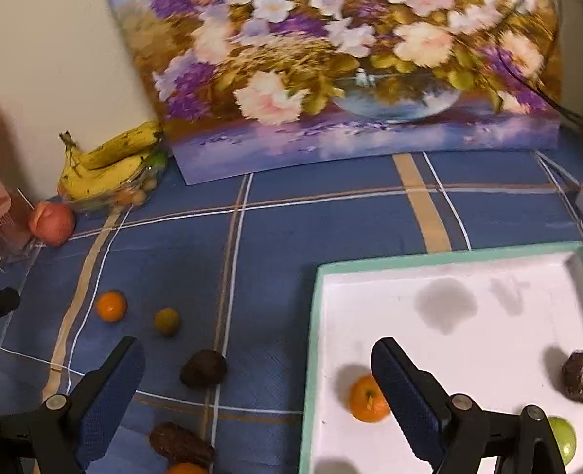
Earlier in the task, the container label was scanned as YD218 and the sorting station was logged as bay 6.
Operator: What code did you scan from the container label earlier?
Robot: YD218
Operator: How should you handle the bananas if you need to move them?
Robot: I should grip them gently and lift them slowly so that they don't bruise.
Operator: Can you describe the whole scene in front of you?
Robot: I see a surface covered with a dark blue striped cloth, with fruit-like items scattered on the left and a white container with a green rim on the right. Behind them are some bananas and a colourful panel printed with flowers. My black gripper fingers are visible at the bottom.
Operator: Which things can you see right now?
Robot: I can see bananas, a reddish round fruit, several small orange, olive and dark fruit-like items, a white container with a green rim, a striped cloth and a floral panel.
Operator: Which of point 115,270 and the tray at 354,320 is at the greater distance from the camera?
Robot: point 115,270
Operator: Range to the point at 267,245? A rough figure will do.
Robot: 31 cm
